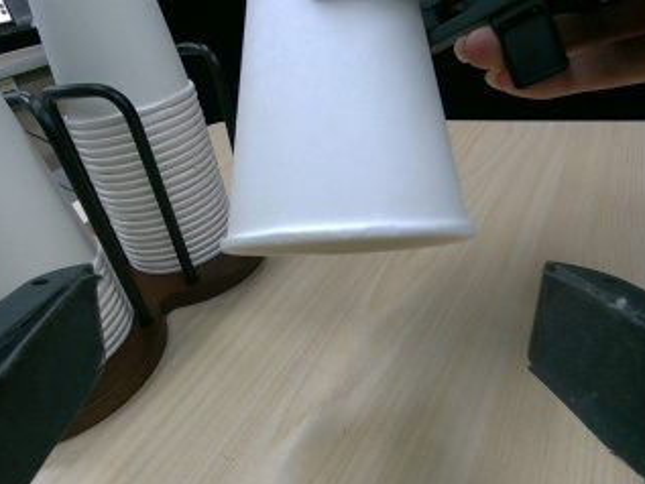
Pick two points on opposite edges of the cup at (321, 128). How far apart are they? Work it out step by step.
Real size: about 6.0 cm
Opposite edges: (237, 128), (446, 128)
Size in pixels = 446 - 237 = 209 px
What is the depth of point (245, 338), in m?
0.229
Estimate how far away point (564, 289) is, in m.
0.074
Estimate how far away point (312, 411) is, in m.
0.184
